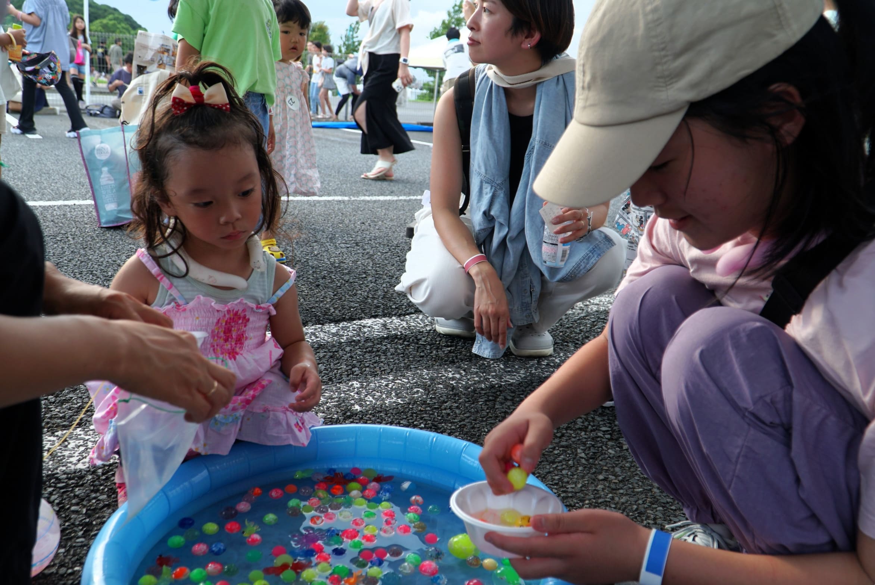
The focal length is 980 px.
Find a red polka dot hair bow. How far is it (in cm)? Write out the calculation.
Pixel: (199, 98)
Edge pixels: (171, 99), (227, 97)
Size in the image = √((227 − 171)² + (99 − 97)²) = 56 px
Actual size ≈ 7.9 cm
Distance from the camera = focal length × actual size / size in the image = 980 × 7.9 / 56 = 138.2 cm
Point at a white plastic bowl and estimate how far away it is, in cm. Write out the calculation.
Pixel: (493, 502)
Edge pixels: (456, 515), (563, 507)
Size in the image = √((563 − 456)² + (515 − 507)²) = 107 px
Actual size ≈ 12.2 cm
Distance from the camera = focal length × actual size / size in the image = 980 × 12.2 / 107 = 111.7 cm
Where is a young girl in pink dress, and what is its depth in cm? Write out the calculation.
Pixel: (214, 265)
Edge pixels: (186, 72), (242, 437)
Size in the image = √((242 − 186)² + (437 − 72)²) = 369 px
Actual size ≈ 51.9 cm
Distance from the camera = focal length × actual size / size in the image = 980 × 51.9 / 369 = 137.8 cm
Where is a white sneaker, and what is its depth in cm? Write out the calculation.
Pixel: (704, 535)
Edge pixels: (666, 526), (738, 542)
Size in the image = √((738 − 666)² + (542 − 526)²) = 74 px
Actual size ≈ 8.7 cm
Distance from the camera = focal length × actual size / size in the image = 980 × 8.7 / 74 = 115.2 cm
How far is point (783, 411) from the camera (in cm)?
102.0
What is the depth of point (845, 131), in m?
0.93
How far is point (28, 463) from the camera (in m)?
0.94
